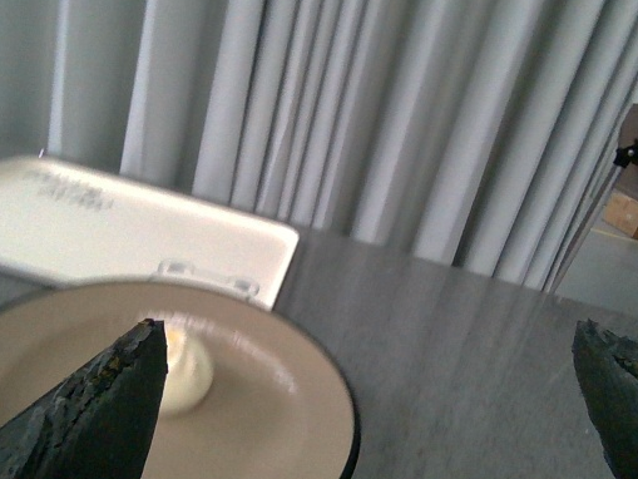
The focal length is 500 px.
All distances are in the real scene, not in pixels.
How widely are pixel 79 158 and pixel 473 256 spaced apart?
599 millimetres

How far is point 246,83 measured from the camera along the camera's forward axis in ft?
2.192

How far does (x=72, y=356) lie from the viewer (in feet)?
1.039

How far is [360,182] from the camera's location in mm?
722

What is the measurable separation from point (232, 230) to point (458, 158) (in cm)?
32.1

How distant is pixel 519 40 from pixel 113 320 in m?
0.564

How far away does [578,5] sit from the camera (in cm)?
59.6

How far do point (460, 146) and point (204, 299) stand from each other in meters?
0.442

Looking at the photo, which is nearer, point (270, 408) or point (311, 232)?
point (270, 408)

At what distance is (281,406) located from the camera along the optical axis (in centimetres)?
31.9

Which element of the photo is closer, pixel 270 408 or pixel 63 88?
pixel 270 408

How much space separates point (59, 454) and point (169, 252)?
1.680ft

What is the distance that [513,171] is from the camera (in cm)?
68.2

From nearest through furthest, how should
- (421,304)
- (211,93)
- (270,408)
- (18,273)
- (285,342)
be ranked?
1. (270,408)
2. (285,342)
3. (18,273)
4. (421,304)
5. (211,93)

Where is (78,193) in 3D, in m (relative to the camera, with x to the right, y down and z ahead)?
(-0.319, -0.061, 0.658)

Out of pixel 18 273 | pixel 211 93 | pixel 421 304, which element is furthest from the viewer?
pixel 211 93

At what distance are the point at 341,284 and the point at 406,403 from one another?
0.208m

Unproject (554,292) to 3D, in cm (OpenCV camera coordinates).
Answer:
(35.1, 7.9, 74.2)

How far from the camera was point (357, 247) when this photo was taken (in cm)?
72.5

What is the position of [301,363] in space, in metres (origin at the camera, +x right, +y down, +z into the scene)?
(-0.012, 0.084, 0.342)

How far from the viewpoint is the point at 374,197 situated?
2.309ft

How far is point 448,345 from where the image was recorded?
0.521m

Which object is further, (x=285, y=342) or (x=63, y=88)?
(x=63, y=88)
